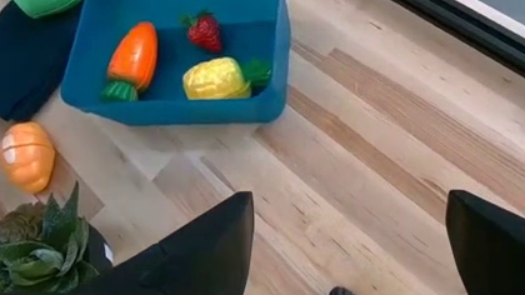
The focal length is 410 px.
Input: What is the longest measurement of the yellow pepper located at (x=215, y=76)? Measure in cm. Round it.
Output: about 5 centimeters
Input: width of the small strawberry located at (x=204, y=26)? Measure in cm. Round it.
Output: about 3 centimeters
